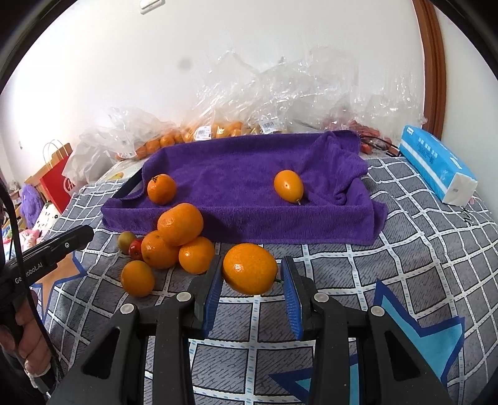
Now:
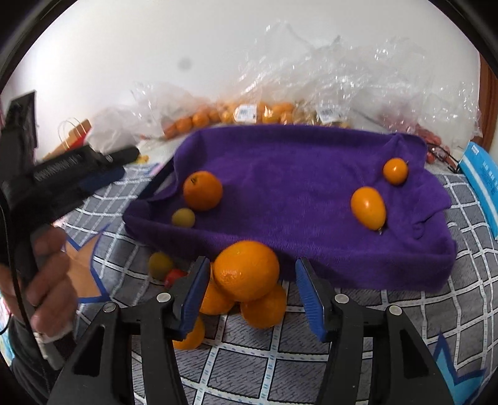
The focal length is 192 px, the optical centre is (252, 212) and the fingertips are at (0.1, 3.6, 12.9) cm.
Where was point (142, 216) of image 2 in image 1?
[115, 207]
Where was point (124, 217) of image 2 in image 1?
[102, 211]
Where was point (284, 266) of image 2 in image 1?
[212, 226]
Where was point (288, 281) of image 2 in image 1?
[220, 242]
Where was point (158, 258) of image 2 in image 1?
[124, 234]
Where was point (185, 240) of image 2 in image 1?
[145, 218]
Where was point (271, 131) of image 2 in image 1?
[219, 144]
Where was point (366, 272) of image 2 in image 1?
[277, 226]
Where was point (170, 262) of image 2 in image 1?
[132, 235]
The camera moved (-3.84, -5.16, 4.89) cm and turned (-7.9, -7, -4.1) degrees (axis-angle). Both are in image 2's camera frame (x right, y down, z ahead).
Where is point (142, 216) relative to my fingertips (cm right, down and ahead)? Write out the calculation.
Same point in image 1: (115, 207)
Lens distortion: noticeable, but triangulation still works here
Without the rotation = (115, 207) rotated by (7.9, 7, 4.1) degrees = (147, 173)
Parallax in y = 173 - 216 = -43 px
Pixels from centre = 173 - 212 = -39 px
Depth = (focal length * move down - pixels from centre * move ahead) / parallax = (192 * (-5.16) - (-39) * 4.89) / (-43) = (-990.72 - (-190.71)) / (-43) = -800.01 / (-43) = 18.6 cm
Right of the camera: about -12.1 cm
Down from the camera: about 0.5 cm
Offset = (right, down, depth) - fingertips = (-12.1, 0.5, 18.6) - (0.1, 3.6, 12.9) = (-12.2, -3.1, 5.7) cm
Would closing now pinch that exact spot? no
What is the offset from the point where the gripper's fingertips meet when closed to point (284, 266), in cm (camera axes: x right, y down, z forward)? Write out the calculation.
Same point in image 1: (212, 226)
Lens distortion: small
Without the rotation = (212, 226) rotated by (7.9, 7, 4.1) degrees = (236, 197)
Parallax in y = 197 - 266 = -69 px
Pixels from centre = 197 - 212 = -15 px
Depth = (focal length * move down - pixels from centre * move ahead) / parallax = (192 * (-5.16) - (-15) * 4.89) / (-69) = (-990.72 - (-73.35)) / (-69) = -917.37 / (-69) = 13.3 cm
Right of the camera: about 2.3 cm
Down from the camera: about 3.9 cm
Offset = (right, down, depth) - fingertips = (2.3, 3.9, 13.3) - (0.1, 3.6, 12.9) = (2.2, 0.3, 0.4) cm
Would closing now pinch that exact spot? maybe
